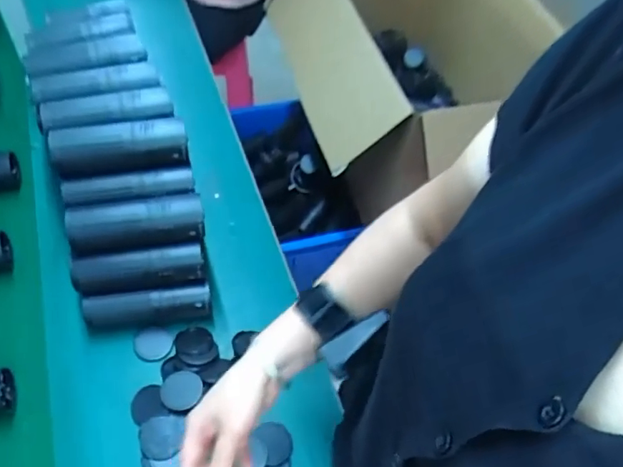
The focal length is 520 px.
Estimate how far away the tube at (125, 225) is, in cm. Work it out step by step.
Edges: (66, 234), (203, 217)
Real size ≈ 17.0 cm
Size in pixels = sqrt((203 - 66)^2 + (234 - 217)^2) = 138 px
Distance = focal length * real size / size in pixels = 520 * 17.0 / 138 = 64.1 cm
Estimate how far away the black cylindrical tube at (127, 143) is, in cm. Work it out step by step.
Edges: (48, 155), (187, 141)
Real size ≈ 17.3 cm
Size in pixels = sqrt((187 - 48)^2 + (155 - 141)^2) = 140 px
Distance = focal length * real size / size in pixels = 520 * 17.3 / 140 = 64.3 cm
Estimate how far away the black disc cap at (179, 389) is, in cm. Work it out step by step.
Edges: (160, 390), (204, 390)
Real size ≈ 5.3 cm
Size in pixels = 204 - 160 = 44 px
Distance = focal length * real size / size in pixels = 520 * 5.3 / 44 = 62.6 cm
